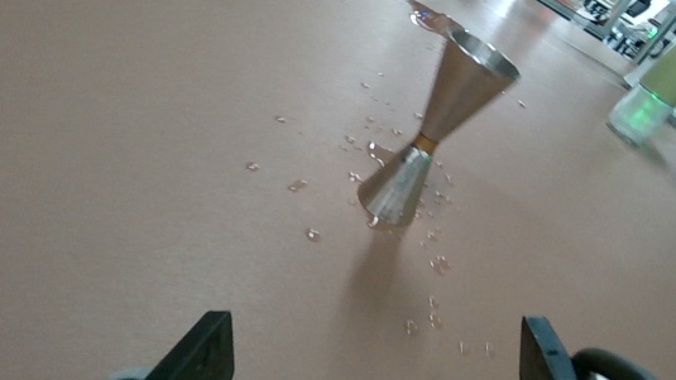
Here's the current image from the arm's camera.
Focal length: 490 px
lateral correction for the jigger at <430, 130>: right
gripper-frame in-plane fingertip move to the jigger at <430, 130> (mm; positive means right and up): 23, 65
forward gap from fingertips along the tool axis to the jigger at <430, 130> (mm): 126
